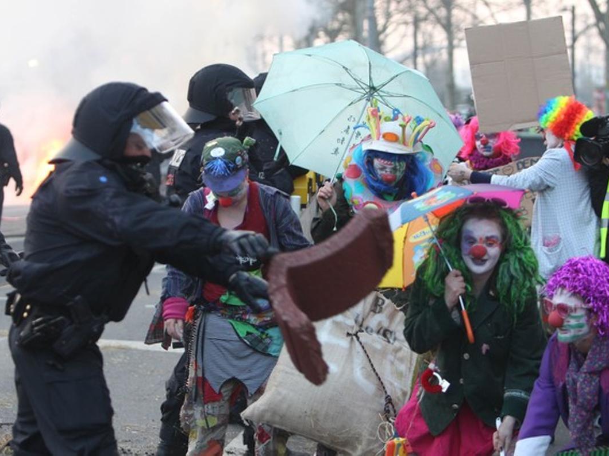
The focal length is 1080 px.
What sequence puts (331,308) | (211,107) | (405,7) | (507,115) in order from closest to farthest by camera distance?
(331,308) → (211,107) → (507,115) → (405,7)

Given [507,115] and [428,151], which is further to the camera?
[507,115]

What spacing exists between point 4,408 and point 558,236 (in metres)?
3.53

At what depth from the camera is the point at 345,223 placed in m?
5.33

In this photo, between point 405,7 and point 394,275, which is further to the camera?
point 405,7

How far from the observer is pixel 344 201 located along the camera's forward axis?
538cm

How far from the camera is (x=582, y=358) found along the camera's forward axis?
4.15 m

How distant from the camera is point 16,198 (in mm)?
25077

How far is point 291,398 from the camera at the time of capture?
488 centimetres

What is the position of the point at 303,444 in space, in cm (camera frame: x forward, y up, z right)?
(626, -126, -1)

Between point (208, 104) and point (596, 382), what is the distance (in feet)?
10.2

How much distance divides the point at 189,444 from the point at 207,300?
2.30ft

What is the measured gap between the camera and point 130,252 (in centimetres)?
366

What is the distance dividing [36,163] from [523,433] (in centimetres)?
1376

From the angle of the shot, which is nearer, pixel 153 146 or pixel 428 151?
pixel 153 146

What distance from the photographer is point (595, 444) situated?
4146 mm

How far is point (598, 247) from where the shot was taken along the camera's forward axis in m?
5.98

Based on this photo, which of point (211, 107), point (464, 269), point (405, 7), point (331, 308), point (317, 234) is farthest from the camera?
point (405, 7)

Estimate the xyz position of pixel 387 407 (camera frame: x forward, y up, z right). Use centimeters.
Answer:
(492, -82, 38)

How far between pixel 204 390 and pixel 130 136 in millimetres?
1741

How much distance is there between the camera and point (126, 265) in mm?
3683

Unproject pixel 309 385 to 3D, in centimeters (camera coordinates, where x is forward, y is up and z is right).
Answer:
(489, -72, 2)

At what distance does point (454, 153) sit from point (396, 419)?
1847 millimetres
